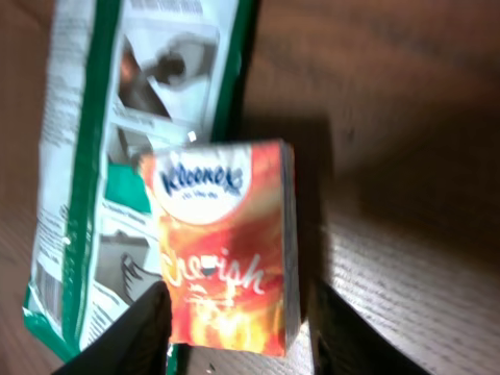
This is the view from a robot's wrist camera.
- the green packet alignment move from the gripper's centerline: 4.0 centimeters to the left; 5.8 centimeters up.
- the orange box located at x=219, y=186 offset from fingertips: 0.5 centimeters to the left; 2.4 centimeters up; 2.9 centimeters forward.
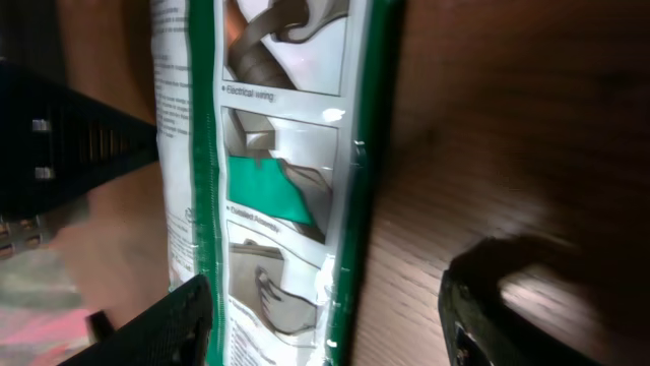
- the package located at x=285, y=85 alignment move from the gripper's centerline: 1.2 centimeters to the left; 5.5 centimeters up.
